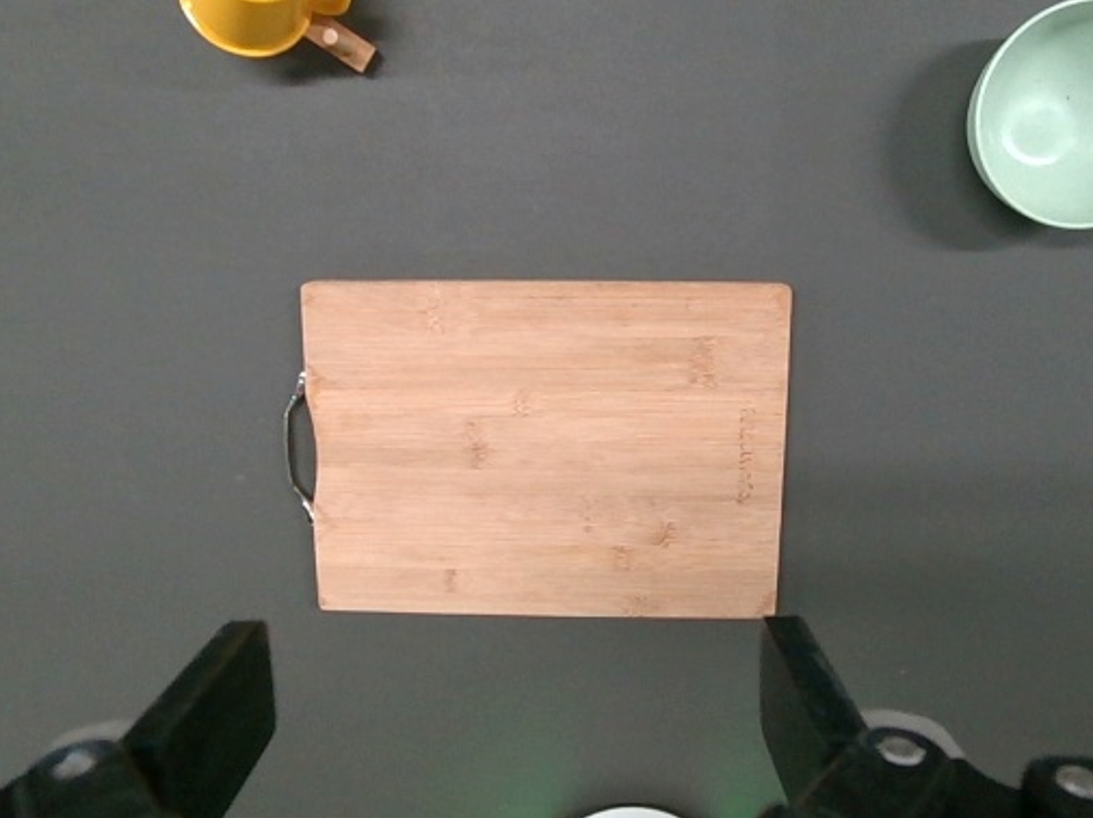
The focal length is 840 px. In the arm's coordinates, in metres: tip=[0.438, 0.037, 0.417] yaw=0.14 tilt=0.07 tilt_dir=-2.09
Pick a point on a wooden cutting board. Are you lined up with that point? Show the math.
Wooden cutting board: pixel (544, 444)
Spot straight below the gripper: (582, 359)
Gap right in the image ≈ -0.028 m
Gap up in the image ≈ -0.060 m
Image right, in the arm's axes = (cos(yaw), sin(yaw)) = (cos(0.14), sin(0.14)) = (0.990, 0.140)
Image up, in the arm's axes = (-sin(yaw), cos(yaw)) = (-0.140, 0.990)
Move = gap right × image right + gap up × image up = -0.028 × (0.990, 0.140) + (-0.060) × (-0.140, 0.990) = (-0.019, -0.063) m
Target = tip + move = (0.438, 0.037) + (-0.019, -0.063) = (0.419, -0.026) m
Distance to move = √((-0.019)² + (-0.063)²) = 0.066 m
Lined up (within 0.02 m)? 0.066 ≥ 0.02, so no
